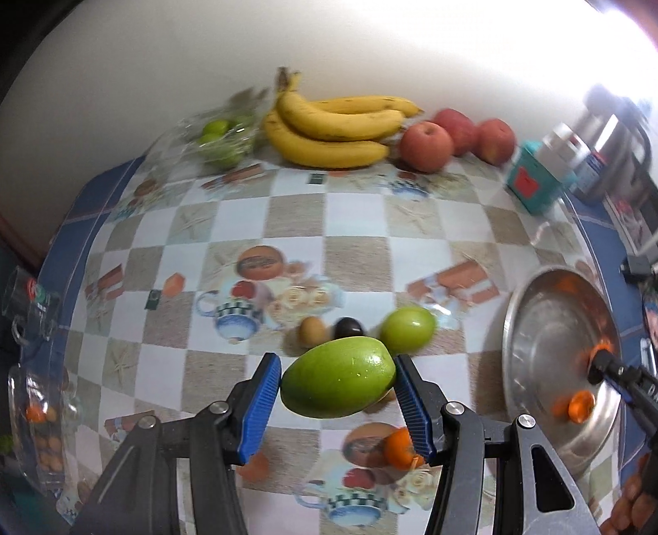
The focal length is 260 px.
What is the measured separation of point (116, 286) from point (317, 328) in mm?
280

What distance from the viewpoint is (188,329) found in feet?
0.736

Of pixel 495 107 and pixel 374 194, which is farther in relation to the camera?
pixel 495 107

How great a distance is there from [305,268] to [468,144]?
1.002 feet

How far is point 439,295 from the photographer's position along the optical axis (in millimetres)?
231

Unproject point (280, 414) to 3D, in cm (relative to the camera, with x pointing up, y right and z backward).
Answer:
(-12.1, -4.1, -18.5)

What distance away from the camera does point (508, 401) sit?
147 mm

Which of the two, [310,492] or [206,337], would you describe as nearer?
[310,492]

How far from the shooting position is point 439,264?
247 mm

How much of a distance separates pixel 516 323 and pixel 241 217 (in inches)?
12.79

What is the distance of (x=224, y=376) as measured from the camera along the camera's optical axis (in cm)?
20.2

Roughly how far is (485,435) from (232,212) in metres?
0.311

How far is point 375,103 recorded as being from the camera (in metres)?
0.299

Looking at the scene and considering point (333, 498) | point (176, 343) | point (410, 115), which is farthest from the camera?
point (410, 115)

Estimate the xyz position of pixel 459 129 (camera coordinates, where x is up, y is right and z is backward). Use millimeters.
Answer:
(208, 189, -301)

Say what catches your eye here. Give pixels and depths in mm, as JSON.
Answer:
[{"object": "teal box", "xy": [538, 181], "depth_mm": 247}, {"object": "dark fruit", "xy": [348, 328], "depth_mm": 201}, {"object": "orange", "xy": [398, 446], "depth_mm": 144}, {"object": "large green mango", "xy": [337, 381], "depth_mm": 90}, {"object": "brown fruit", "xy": [311, 330], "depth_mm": 199}]

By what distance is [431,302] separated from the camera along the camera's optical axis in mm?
228

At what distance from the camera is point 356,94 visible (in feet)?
1.131
